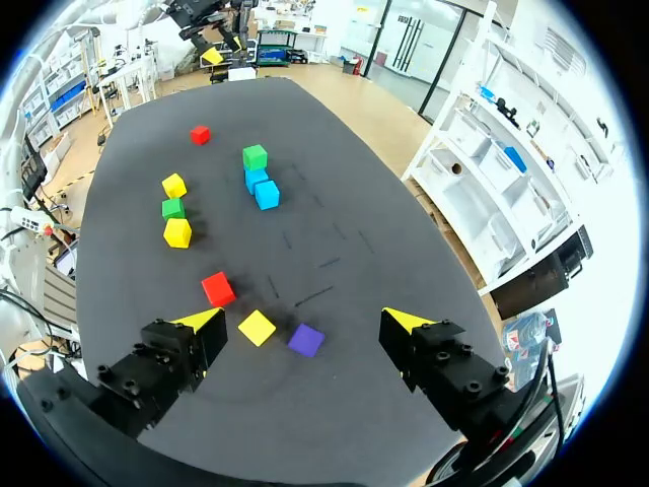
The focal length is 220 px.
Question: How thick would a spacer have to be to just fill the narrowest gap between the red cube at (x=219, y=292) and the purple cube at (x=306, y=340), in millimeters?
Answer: 79 mm

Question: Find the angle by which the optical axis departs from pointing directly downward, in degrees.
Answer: 33°

